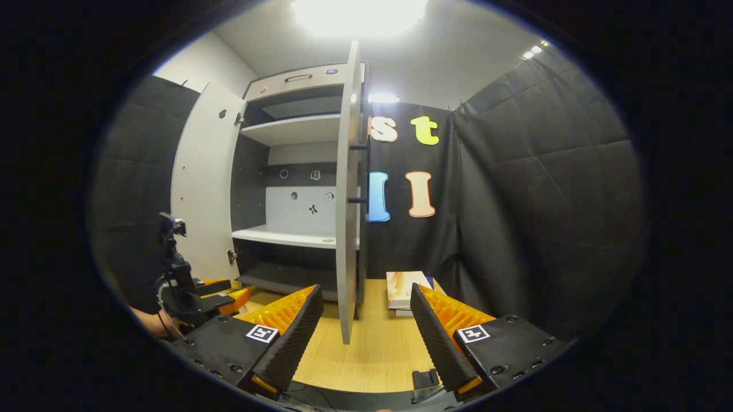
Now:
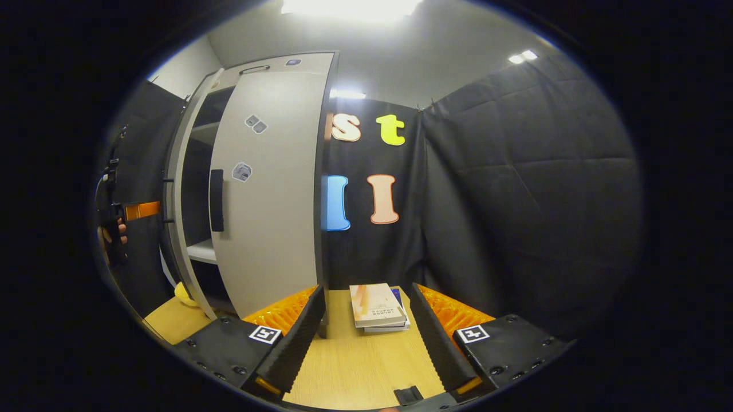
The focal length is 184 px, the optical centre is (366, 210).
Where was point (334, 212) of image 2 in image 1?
[376, 205]
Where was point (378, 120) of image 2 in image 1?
[412, 121]
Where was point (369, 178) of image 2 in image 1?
[407, 175]
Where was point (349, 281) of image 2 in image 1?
[387, 268]
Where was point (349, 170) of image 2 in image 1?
[389, 167]
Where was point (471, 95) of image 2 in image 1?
[493, 94]
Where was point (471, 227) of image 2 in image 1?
[502, 219]
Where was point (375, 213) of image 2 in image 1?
[413, 206]
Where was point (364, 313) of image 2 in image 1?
[398, 295]
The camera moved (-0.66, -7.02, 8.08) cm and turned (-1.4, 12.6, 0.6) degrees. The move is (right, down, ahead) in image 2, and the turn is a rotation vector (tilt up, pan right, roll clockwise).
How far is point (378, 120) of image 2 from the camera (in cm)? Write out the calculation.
Match in image 1: (412, 121)
Lens distortion: too large to triangulate
Estimated depth ≈ 107.5 cm
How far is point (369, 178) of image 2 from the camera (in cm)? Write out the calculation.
Match in image 1: (407, 175)
Lens distortion: small
Corrected for the turn = (407, 175) rotated by (1.4, -12.6, -0.6) degrees = (366, 171)
Disparity in y = 171 − 178 = -7 px, too small to triangulate
Estimated depth ≈ 100.6 cm
